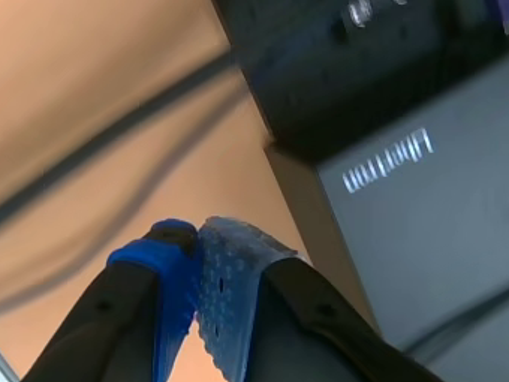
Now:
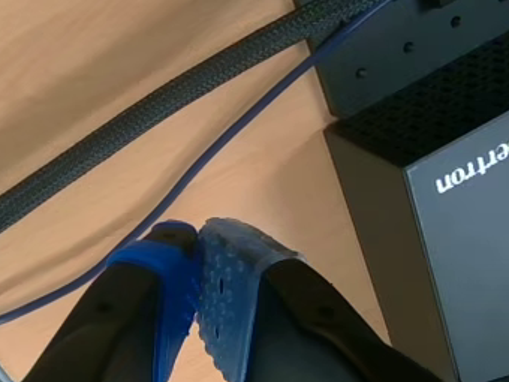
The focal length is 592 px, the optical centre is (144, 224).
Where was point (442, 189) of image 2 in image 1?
[352, 190]
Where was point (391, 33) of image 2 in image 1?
[312, 65]
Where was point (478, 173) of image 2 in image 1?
[380, 176]
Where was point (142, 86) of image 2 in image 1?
[109, 113]
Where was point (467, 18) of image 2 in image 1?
[372, 54]
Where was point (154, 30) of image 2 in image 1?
[117, 69]
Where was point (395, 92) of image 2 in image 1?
[321, 113]
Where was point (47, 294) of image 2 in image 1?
[36, 288]
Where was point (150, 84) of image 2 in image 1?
[115, 112]
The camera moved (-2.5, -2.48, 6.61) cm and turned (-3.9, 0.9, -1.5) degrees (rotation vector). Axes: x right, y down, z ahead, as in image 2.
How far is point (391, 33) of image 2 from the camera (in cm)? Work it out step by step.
In image 1: (312, 65)
Lens distortion: small
With the camera's turn undone = (312, 65) rotated by (3.9, -0.9, 1.5) degrees = (310, 26)
Shift in x = 310 - 391 = -81 px
Pixels from centre = 310 - 144 = 166 px
Depth = (focal length * move right - pixels from centre * move ahead) / shift = (592 * (-2.5) - 166 * 6.61) / (-81) = (-1480 - 1097.26) / (-81) = -2577.26 / (-81) = 31.8 cm
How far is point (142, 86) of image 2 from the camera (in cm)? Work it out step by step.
In image 1: (109, 113)
Lens distortion: small
With the camera's turn undone = (109, 113) rotated by (3.9, -0.9, 1.5) degrees = (103, 70)
Shift in x = 103 - 142 = -39 px
Pixels from centre = 103 - 144 = -41 px
Depth = (focal length * move right - pixels from centre * move ahead) / shift = (592 * (-2.5) - (-41) * 6.61) / (-39) = (-1480 - (-271.01)) / (-39) = -1208.99 / (-39) = 31.0 cm
